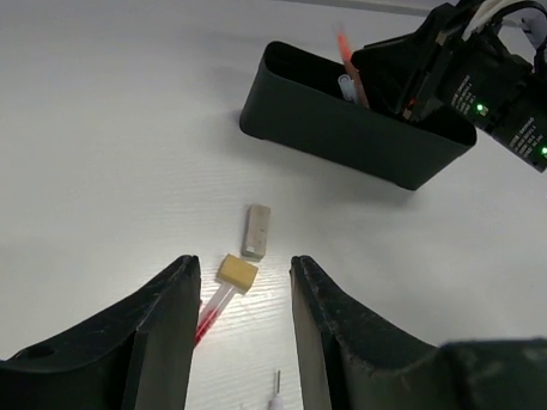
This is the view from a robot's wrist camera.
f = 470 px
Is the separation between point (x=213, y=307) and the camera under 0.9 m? yep
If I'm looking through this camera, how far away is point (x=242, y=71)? Point (x=242, y=71) is at a depth of 0.566 m.
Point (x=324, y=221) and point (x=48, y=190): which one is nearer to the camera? In the depth comparison of point (x=324, y=221) and point (x=48, y=190), the closer one is point (x=48, y=190).
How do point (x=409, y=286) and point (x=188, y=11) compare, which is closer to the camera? Of point (x=409, y=286) and point (x=188, y=11), the camera is closer to point (x=409, y=286).
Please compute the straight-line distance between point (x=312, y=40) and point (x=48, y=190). Straight-line distance, point (x=312, y=40) to point (x=48, y=190): 0.402 m.
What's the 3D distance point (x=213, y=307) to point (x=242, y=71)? The distance of point (x=213, y=307) from point (x=242, y=71) is about 0.296 m.
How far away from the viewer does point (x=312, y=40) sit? From the viewpoint of this photo, point (x=312, y=40) is 0.640 m away.
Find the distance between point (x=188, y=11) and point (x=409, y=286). The distance of point (x=188, y=11) from point (x=409, y=286) is about 0.423 m.
